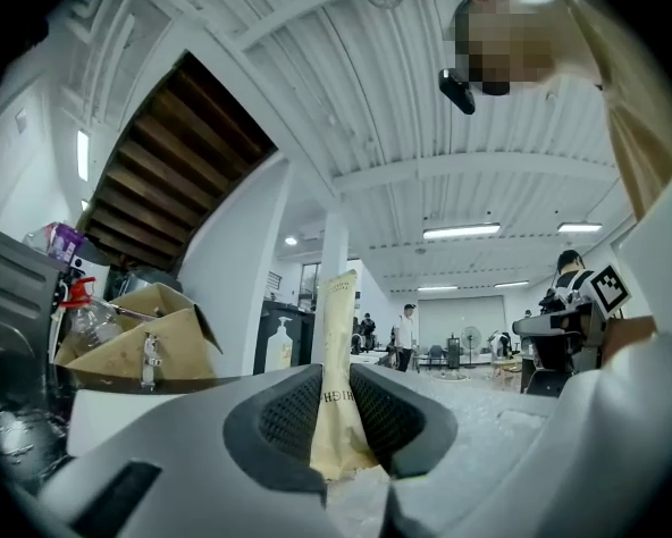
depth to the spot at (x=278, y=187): 149cm
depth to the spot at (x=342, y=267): 204cm
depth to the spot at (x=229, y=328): 109cm
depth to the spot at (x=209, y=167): 142cm
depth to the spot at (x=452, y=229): 225cm
